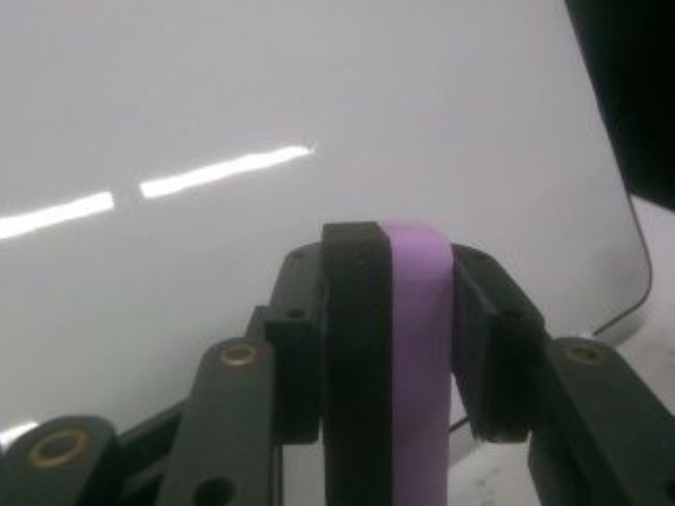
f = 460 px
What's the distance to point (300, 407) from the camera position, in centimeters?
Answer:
about 7.7cm
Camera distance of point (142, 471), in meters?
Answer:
about 0.063m
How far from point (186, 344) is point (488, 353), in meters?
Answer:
about 0.135m
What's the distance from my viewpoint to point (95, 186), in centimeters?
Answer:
about 17.3cm
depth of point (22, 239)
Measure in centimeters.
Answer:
about 16.0cm
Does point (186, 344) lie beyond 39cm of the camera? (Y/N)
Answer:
N
